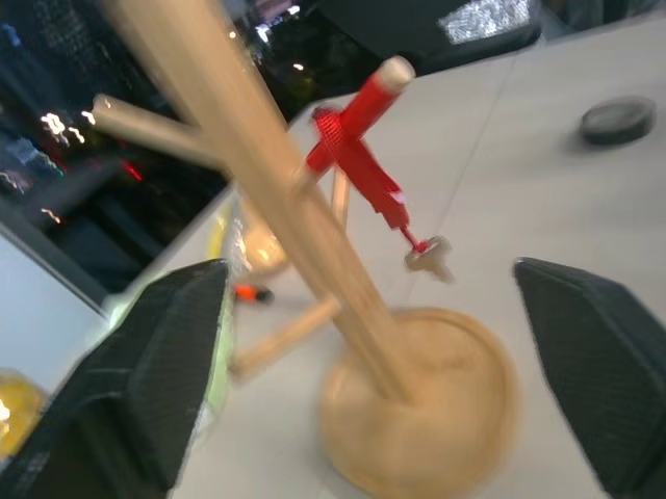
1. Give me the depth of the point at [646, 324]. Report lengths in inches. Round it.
3 in
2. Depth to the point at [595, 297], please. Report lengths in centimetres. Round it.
7 cm
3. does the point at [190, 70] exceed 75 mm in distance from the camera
yes
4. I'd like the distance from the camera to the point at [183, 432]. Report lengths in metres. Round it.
0.07 m
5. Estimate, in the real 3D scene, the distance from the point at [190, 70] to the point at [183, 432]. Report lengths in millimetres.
103 mm
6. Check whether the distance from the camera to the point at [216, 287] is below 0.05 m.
no
